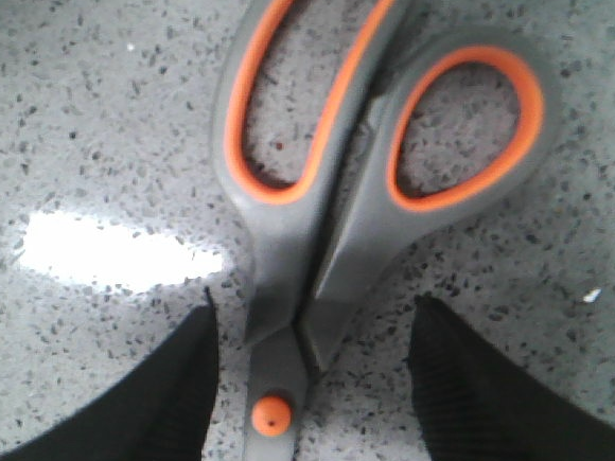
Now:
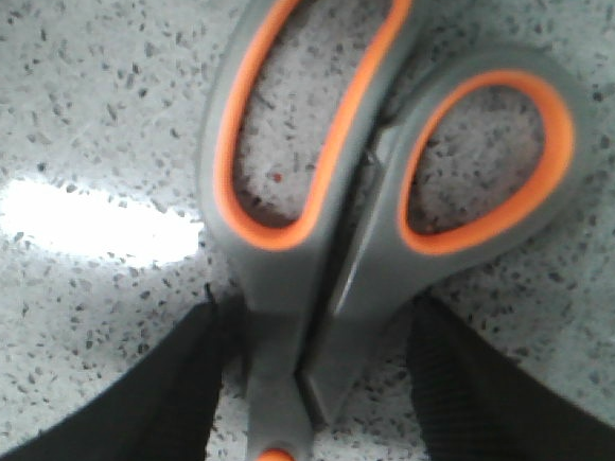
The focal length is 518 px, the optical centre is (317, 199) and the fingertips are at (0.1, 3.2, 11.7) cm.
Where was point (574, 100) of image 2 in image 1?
[544, 74]
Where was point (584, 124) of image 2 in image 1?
[554, 97]
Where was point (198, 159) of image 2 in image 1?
[210, 128]
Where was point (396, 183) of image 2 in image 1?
[385, 145]
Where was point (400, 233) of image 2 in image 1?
[389, 192]
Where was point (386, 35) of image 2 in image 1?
[374, 15]
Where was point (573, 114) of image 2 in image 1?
[543, 87]
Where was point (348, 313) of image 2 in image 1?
[341, 268]
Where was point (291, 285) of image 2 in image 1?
[290, 239]
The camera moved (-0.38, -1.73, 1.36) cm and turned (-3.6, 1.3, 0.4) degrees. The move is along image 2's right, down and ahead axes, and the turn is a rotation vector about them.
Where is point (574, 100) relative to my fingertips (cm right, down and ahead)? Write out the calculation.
In image 1: (544, 74)
Lens distortion: small
Corrected for the turn = (544, 74) rotated by (3.6, -1.3, -0.4) degrees = (533, 39)
Disparity in y = 39 - 100 = -61 px
Pixels from centre = 39 - 199 = -160 px
Depth = (focal length * move down - pixels from centre * move ahead) / disparity = (518 * (-1.73) - (-160) * 1.36) / (-61) = (-896.14 - (-217.6)) / (-61) = -678.54 / (-61) = 11.1 cm
Right of the camera = (x - centre x) * depth / focal length = (574 - 317) * 11.1 / 518 = 5.5 cm
Down from the camera = (y - centre y) * depth / focal length = (100 - 199) * 11.1 / 518 = -2.1 cm
Offset = (right, down, depth) - fingertips = (5.5, -2.1, 11.1) - (0.1, 3.2, 11.7) = (5.4, -5.3, -0.6) cm
Would closing now pinch that exact spot? no
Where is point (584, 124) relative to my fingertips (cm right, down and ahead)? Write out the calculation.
In image 1: (554, 97)
Lens distortion: small
Corrected for the turn = (554, 97) rotated by (3.6, -1.3, -0.4) degrees = (542, 62)
Disparity in y = 62 - 124 = -62 px
Pixels from centre = 62 - 199 = -137 px
Depth = (focal length * move down - pixels from centre * move ahead) / disparity = (518 * (-1.73) - (-137) * 1.36) / (-62) = (-896.14 - (-186.32)) / (-62) = -709.82 / (-62) = 11.4 cm
Right of the camera = (x - centre x) * depth / focal length = (584 - 317) * 11.4 / 518 = 5.9 cm
Down from the camera = (y - centre y) * depth / focal length = (124 - 199) * 11.4 / 518 = -1.7 cm
Offset = (right, down, depth) - fingertips = (5.9, -1.7, 11.4) - (0.1, 3.2, 11.7) = (5.8, -4.9, -0.3) cm
Would closing now pinch that exact spot? no
